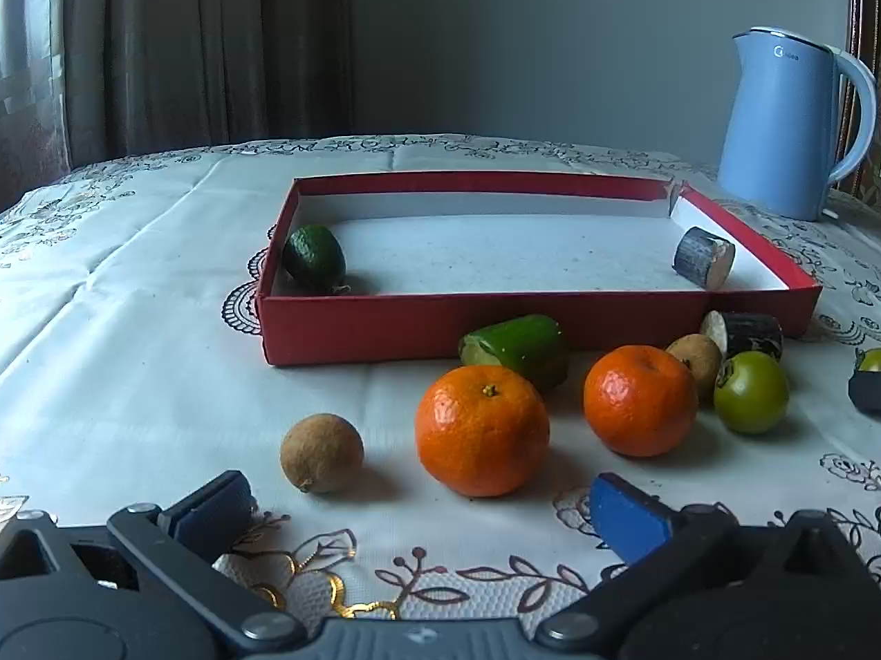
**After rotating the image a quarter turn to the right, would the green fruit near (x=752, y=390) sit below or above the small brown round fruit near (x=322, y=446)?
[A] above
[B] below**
B

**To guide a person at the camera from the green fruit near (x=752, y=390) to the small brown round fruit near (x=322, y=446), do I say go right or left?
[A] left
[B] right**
A

